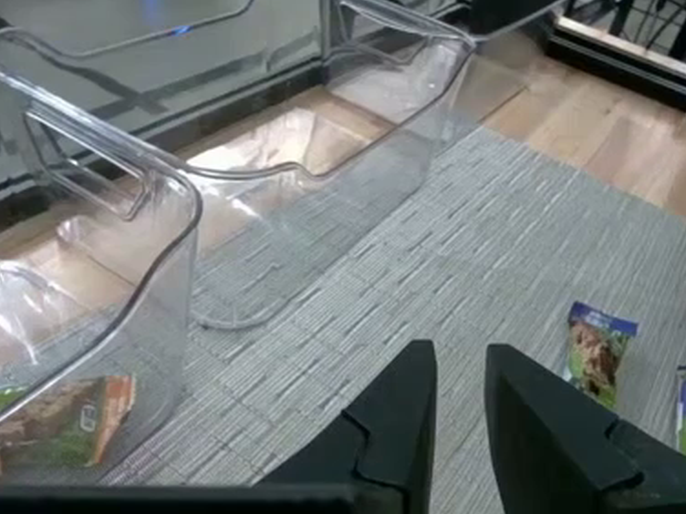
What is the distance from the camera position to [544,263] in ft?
1.309

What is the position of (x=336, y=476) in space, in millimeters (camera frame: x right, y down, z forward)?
(-1, 22, 60)

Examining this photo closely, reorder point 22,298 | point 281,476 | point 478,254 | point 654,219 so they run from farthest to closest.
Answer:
point 654,219, point 478,254, point 22,298, point 281,476

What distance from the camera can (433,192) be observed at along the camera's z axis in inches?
17.72

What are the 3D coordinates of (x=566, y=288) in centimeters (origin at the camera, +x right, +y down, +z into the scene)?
(15.0, 2.1, 38.1)

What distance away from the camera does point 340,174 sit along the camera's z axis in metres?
0.345

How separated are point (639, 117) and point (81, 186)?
0.554 m

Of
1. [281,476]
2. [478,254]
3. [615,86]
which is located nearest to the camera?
[281,476]

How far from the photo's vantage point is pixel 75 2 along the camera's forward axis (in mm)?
2688

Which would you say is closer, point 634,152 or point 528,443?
point 528,443

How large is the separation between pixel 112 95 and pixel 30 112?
140mm

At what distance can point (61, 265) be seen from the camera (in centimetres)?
34.5

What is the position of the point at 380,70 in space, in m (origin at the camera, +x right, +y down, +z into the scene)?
(0.033, -0.158, 0.503)

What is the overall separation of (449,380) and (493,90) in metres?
0.333

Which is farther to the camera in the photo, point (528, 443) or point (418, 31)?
point (418, 31)

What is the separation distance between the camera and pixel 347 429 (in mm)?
71

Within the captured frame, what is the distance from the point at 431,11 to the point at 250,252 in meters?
0.460

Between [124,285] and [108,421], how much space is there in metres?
0.092

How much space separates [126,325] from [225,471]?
3.15 inches

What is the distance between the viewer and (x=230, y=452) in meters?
0.270

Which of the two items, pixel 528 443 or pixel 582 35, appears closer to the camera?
pixel 528 443

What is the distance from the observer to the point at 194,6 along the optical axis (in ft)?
9.236

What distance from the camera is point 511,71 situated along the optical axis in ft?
1.860
